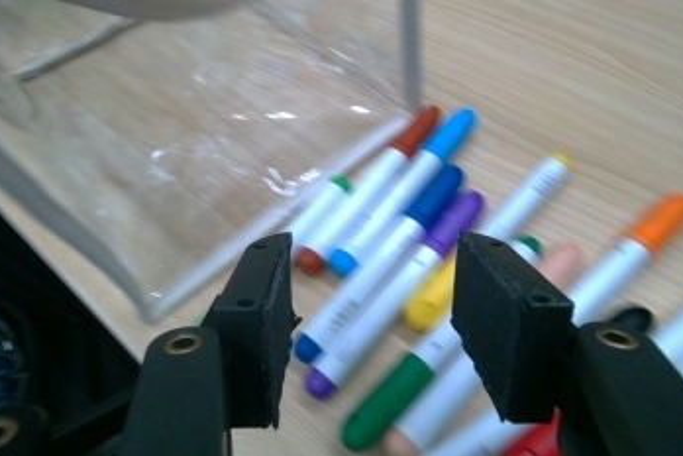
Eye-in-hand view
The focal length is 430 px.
At full length, the green-capped marker located at column 395, row 399 measures close to 0.05 m.
Weighing the blue marker located at column 385, row 260 against the green-capped marker located at column 395, row 399 for camera distance, the nearer is the green-capped marker.
The distance from the purple marker located at column 395, row 295 to the blue marker located at column 385, row 260 is 0.02 m.
